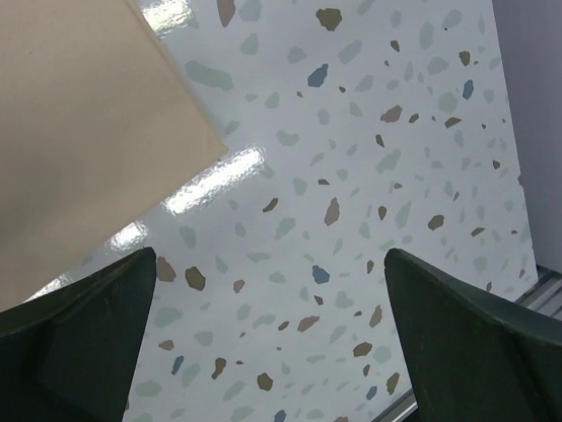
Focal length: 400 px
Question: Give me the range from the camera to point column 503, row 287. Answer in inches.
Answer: 17.3 inches.

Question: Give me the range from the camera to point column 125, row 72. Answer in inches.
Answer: 9.0 inches.

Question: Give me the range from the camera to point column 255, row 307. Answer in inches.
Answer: 12.2 inches.

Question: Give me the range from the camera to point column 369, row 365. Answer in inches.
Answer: 15.1 inches.

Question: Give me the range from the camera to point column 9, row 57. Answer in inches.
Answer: 8.0 inches.

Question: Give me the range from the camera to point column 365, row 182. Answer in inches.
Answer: 12.7 inches.

